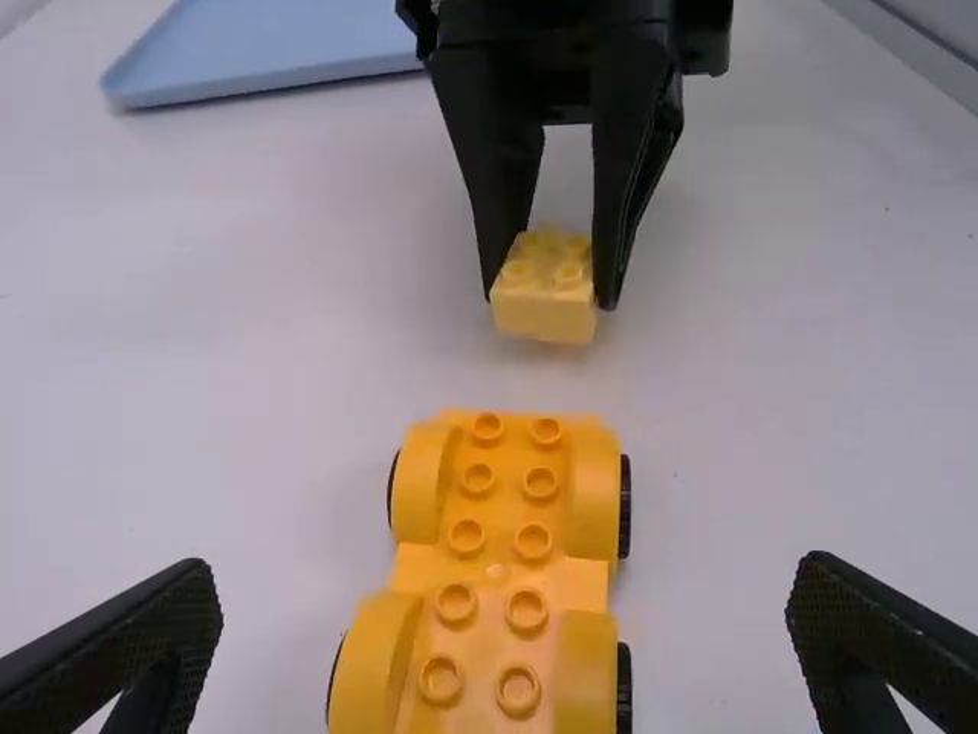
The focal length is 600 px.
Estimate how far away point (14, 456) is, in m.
0.203
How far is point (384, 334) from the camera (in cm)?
22.7
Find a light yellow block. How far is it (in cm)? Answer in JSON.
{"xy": [541, 297], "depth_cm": 18.6}
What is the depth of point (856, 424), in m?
0.182
